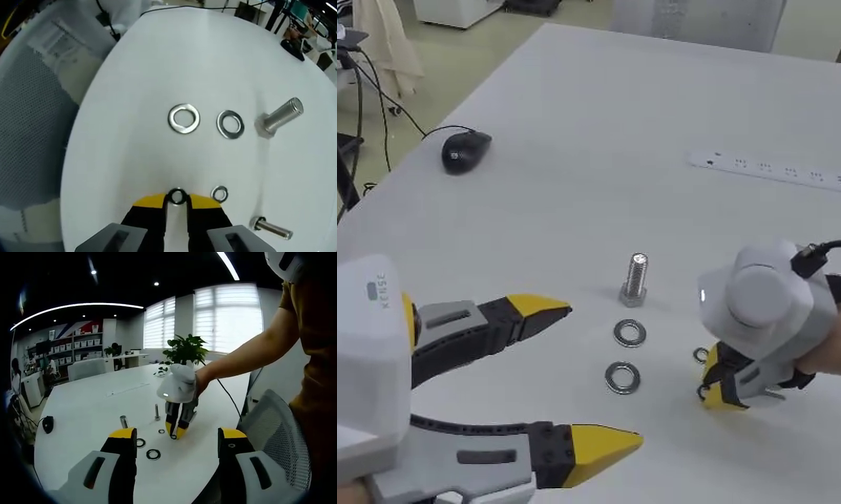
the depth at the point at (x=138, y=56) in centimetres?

Roughly 18.6 centimeters.

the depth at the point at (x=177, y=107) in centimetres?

Roughly 14.9 centimeters.

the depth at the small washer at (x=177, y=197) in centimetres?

Roughly 11.5 centimeters.

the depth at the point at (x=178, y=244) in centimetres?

Roughly 9.5 centimeters.

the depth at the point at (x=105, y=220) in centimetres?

Roughly 10.5 centimeters.

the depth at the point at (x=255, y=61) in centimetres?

Roughly 18.4 centimeters.

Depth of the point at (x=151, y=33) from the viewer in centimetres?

The point at (x=151, y=33) sits about 21.3 centimeters away.

